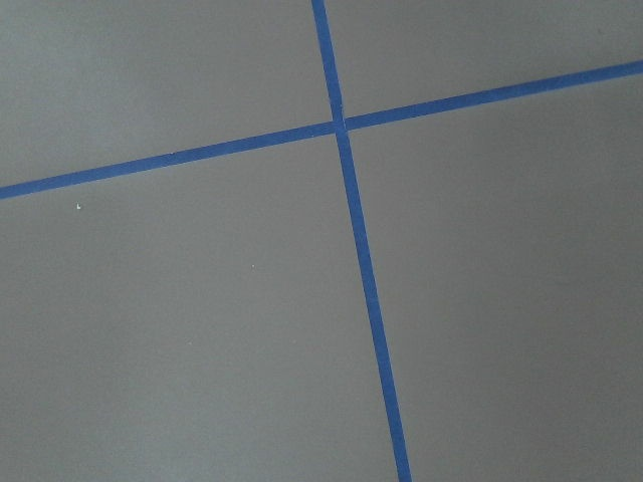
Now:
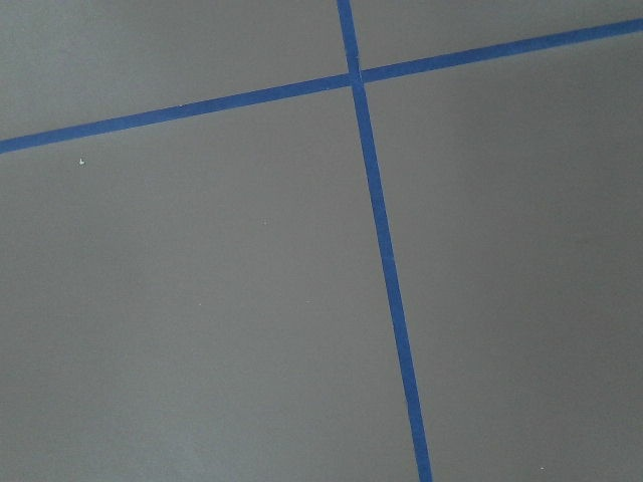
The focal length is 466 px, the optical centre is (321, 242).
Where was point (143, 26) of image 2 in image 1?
[136, 77]
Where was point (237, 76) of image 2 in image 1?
[226, 125]
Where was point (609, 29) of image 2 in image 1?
[589, 75]
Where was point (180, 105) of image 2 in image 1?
[171, 153]
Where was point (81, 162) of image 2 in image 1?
[78, 207]
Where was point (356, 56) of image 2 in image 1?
[339, 105]
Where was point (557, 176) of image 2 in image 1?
[538, 220]
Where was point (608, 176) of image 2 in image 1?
[590, 220]
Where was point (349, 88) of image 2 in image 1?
[333, 136]
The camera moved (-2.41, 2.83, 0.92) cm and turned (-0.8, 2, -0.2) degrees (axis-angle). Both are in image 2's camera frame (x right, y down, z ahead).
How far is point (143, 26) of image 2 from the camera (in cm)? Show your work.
In image 1: (136, 77)
Lens distortion: small
With the camera's turn undone = (136, 77) rotated by (0.8, -2, 0.2) degrees = (116, 66)
Shift in y = 66 - 26 = 40 px
Pixels from centre = 66 - 242 = -176 px
Depth = (focal length * move down - pixels from centre * move ahead) / shift = (466 * 2.83 - (-176) * 0.92) / 40 = (1318.78 - (-161.92)) / 40 = 1480.7 / 40 = 37.0 cm
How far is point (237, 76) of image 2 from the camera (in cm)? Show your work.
In image 1: (226, 125)
Lens distortion: small
With the camera's turn undone = (226, 125) rotated by (0.8, -2, 0.2) degrees = (209, 117)
Shift in y = 117 - 76 = 41 px
Pixels from centre = 117 - 242 = -125 px
Depth = (focal length * move down - pixels from centre * move ahead) / shift = (466 * 2.83 - (-125) * 0.92) / 41 = (1318.78 - (-115)) / 41 = 1433.78 / 41 = 35.0 cm
